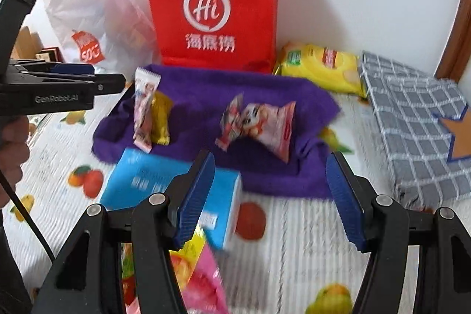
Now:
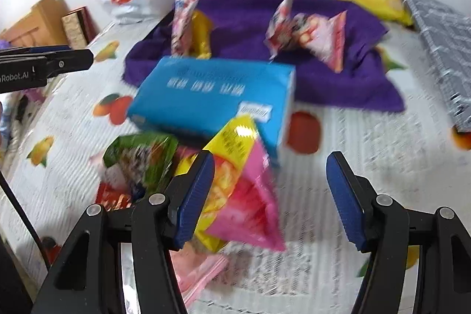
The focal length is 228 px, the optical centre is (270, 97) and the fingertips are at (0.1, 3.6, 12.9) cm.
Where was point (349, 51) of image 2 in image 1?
[296, 142]
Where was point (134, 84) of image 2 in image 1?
[103, 160]
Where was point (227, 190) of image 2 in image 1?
[186, 277]
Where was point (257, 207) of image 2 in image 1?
[209, 290]
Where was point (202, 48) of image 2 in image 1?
[161, 132]
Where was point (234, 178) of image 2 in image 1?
[190, 270]
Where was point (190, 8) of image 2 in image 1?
[148, 98]
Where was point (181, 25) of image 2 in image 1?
[141, 113]
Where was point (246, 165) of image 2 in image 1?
[198, 262]
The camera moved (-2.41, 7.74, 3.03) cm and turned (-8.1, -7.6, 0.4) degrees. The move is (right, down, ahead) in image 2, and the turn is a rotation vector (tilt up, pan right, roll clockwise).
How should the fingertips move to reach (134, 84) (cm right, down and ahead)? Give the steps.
In image 1: (103, 160)
Lens distortion: too large to triangulate
Depth by eye ≈ 28.6 cm
Right of the camera ≈ -19.7 cm
Down from the camera ≈ -1.9 cm
Offset = (right, down, depth) - fingertips = (-19.7, -1.9, 28.6) - (0.1, 3.6, 12.9) = (-19.8, -5.5, 15.7) cm
Between the fingers? no
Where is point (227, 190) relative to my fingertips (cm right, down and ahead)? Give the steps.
In image 1: (186, 277)
Lens distortion: too large to triangulate
Depth by eye ≈ 14.7 cm
Right of the camera ≈ -3.0 cm
Down from the camera ≈ 6.5 cm
Offset = (right, down, depth) - fingertips = (-3.0, 6.5, 14.7) - (0.1, 3.6, 12.9) = (-3.1, 2.9, 1.8) cm
Between the fingers? no
